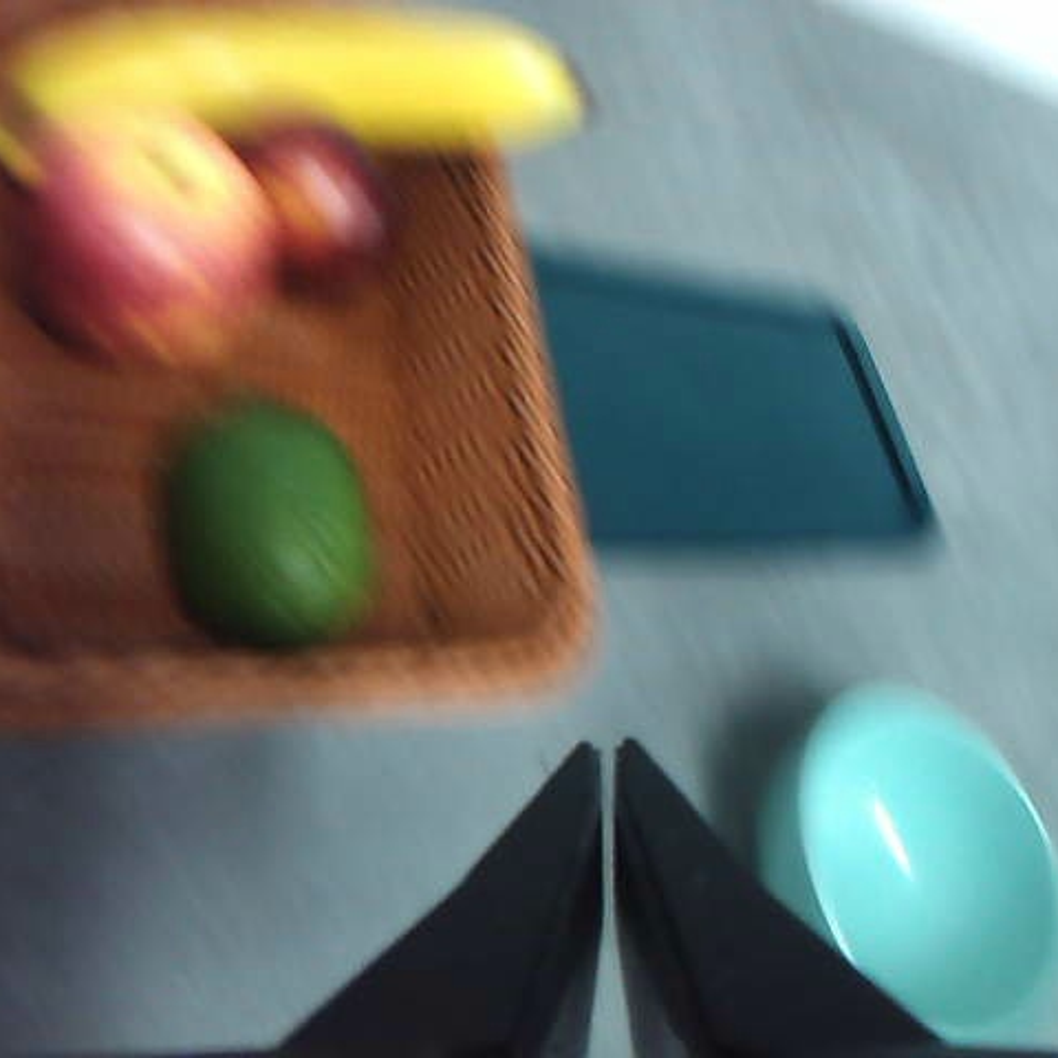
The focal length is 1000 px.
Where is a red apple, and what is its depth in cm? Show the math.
Location: (148, 219)
Edges: (147, 359), (155, 115)
Apparent size = sqrt((155 - 147)^2 + (359 - 115)^2) = 244 px
Real size ≈ 7.2 cm
Distance from the camera = focal length * real size / apparent size = 1000 * 7.2 / 244 = 29.5 cm
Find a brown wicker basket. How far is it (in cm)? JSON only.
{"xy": [36, 616], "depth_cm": 28.4}
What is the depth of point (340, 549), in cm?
28.4
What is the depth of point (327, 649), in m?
0.29
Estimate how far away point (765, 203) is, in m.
0.60
